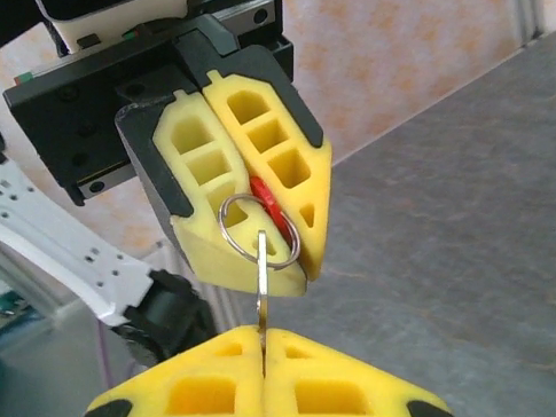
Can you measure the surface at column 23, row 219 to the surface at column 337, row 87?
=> 21.7 inches
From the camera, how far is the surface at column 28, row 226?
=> 16.8 inches
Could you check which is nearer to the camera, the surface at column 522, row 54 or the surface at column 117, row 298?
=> the surface at column 117, row 298
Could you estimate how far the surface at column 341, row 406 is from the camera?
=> 3.0 inches
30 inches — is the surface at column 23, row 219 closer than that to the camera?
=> yep
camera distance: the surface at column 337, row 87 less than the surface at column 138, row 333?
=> nope
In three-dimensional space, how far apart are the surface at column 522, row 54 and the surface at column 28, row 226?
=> 31.2 inches
